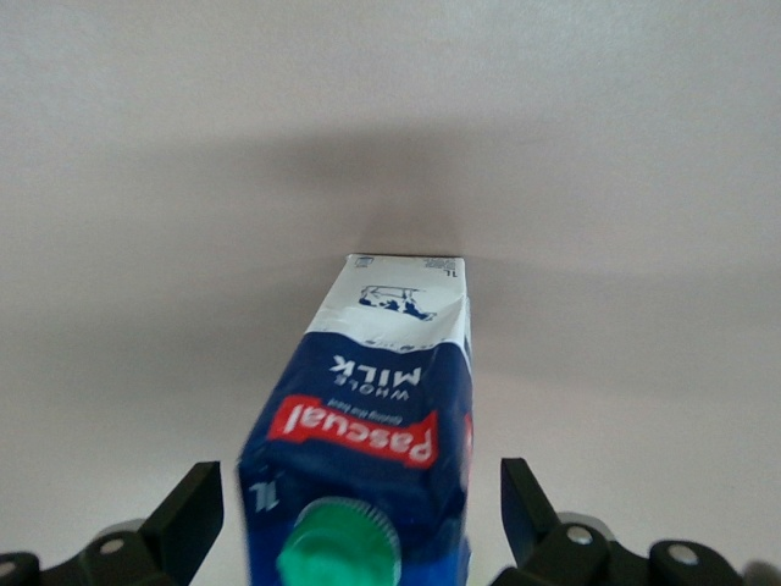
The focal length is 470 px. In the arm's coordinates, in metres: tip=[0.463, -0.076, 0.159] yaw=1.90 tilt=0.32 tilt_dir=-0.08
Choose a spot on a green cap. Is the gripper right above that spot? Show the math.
Green cap: at (343, 542)
Spot straight below the gripper: (362, 466)
Error right in the image ≈ 0.000 m
Error up in the image ≈ 0.000 m
Image right, in the arm's axes = (cos(yaw), sin(yaw)) = (cos(1.90), sin(1.90)) = (-0.323, 0.946)
Image up, in the arm's axes = (-sin(yaw), cos(yaw)) = (-0.946, -0.323)
Move = error right * image right + error up * image up = 0.000 * (-0.323, 0.946) + 0.000 * (-0.946, -0.323) = (0.000, 0.000) m
Goal = tip + move = (0.463, -0.076) + (0.000, 0.000) = (0.463, -0.076) m
Length of the move = sqrt(0.000^2 + 0.000^2) = 0.000 m
Lined up (within 0.02 m)? 0.000 < 0.02, so yes
